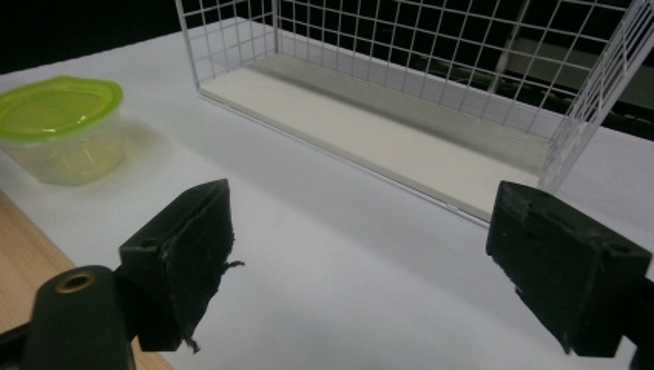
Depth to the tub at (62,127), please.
26.0 cm

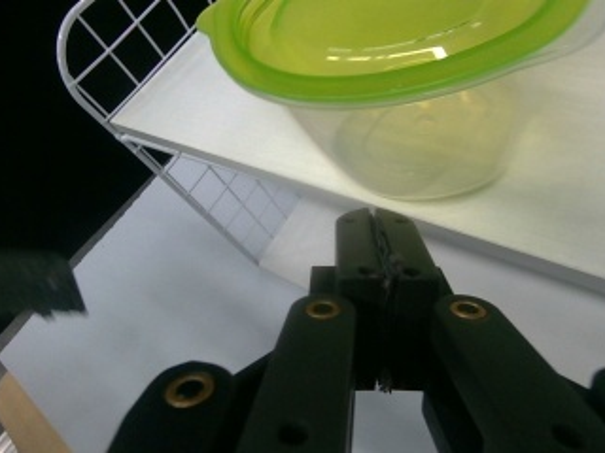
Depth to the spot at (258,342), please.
35.8 cm

